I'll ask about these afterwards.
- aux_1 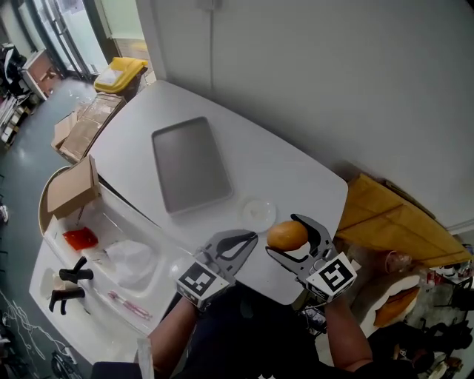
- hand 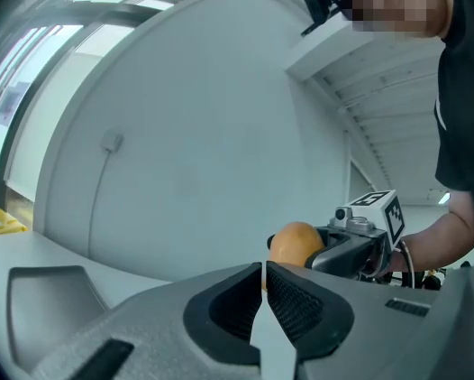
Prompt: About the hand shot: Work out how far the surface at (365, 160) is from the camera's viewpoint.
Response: 1783mm

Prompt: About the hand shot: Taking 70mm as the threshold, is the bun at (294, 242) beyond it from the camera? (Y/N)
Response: Y

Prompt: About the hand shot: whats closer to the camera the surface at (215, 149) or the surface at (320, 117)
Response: The surface at (215, 149)

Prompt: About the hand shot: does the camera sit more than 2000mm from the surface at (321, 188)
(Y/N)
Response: N

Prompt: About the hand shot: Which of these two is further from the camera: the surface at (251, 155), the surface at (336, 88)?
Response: The surface at (336, 88)

